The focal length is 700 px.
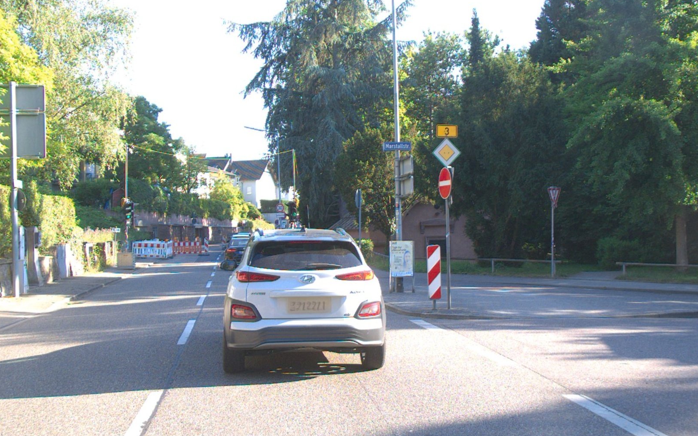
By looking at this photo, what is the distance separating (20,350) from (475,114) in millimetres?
21226

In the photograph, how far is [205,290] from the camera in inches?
801

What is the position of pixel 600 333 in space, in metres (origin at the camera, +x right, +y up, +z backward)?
(3.98, -1.74, -10.99)

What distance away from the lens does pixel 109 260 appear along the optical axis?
37.2 metres

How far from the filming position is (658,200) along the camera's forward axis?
81.0 feet

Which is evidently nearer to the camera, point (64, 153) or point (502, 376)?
point (502, 376)

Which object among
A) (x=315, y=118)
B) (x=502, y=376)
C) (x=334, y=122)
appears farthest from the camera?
(x=315, y=118)

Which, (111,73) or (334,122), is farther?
(334,122)

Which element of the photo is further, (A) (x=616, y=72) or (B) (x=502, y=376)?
(A) (x=616, y=72)

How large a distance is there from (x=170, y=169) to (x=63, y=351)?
67363mm

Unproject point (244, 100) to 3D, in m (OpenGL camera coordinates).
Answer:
(-8.86, 9.43, -59.10)

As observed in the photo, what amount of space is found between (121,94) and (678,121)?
66.8 feet

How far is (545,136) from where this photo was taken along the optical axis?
26.4 meters

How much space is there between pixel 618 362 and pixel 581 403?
243cm

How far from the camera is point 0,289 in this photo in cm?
1874

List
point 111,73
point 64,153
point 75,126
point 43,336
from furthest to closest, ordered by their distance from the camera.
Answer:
point 75,126
point 111,73
point 64,153
point 43,336

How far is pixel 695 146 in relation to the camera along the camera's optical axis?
24346 millimetres

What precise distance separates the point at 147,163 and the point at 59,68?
45717 millimetres

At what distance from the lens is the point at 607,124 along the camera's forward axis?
81.4 ft

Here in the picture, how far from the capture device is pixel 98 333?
37.9ft

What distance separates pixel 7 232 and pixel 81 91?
780cm

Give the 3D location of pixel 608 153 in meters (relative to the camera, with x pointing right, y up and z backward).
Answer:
(9.02, 2.12, -24.26)

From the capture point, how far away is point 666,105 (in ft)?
74.5
